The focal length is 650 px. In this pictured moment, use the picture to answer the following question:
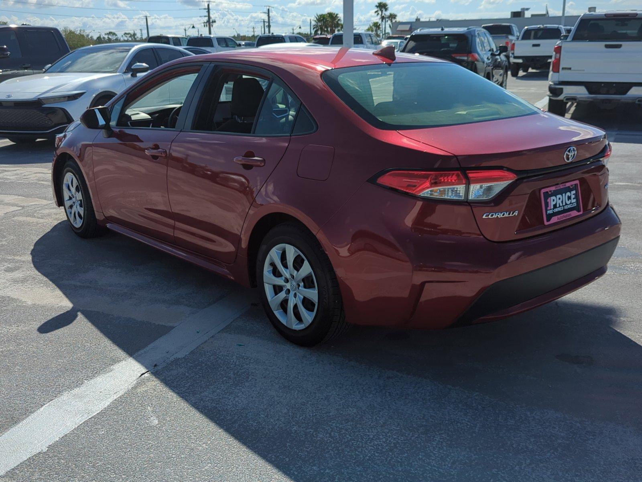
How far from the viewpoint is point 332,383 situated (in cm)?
329

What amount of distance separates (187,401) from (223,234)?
117 cm

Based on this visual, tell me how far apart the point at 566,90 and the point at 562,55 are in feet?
2.04

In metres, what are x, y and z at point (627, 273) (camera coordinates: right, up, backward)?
(2.21, -0.24, -4.68)

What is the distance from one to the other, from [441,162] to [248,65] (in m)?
1.63

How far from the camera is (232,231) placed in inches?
153

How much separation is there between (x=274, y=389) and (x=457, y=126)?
1622mm

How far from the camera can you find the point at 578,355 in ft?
11.5

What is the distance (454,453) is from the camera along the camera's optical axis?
2701mm

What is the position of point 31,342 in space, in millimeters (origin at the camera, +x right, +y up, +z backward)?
(-1696, -592, -3811)

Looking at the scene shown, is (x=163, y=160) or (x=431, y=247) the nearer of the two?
(x=431, y=247)

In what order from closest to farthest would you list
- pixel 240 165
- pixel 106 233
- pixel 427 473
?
pixel 427 473 < pixel 240 165 < pixel 106 233

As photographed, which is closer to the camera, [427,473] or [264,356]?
[427,473]

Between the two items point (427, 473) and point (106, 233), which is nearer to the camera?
point (427, 473)

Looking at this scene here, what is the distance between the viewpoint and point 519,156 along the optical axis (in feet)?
9.81

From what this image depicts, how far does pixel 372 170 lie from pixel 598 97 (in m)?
9.76

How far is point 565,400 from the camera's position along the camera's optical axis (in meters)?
3.08

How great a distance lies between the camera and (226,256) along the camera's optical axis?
4031 millimetres

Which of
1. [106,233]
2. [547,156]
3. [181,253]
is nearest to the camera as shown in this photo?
[547,156]

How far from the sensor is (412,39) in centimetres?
1380

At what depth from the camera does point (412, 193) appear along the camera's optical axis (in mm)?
2967

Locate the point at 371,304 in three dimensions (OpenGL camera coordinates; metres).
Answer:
(0.25, -0.31, -3.22)

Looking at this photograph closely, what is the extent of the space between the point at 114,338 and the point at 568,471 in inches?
101
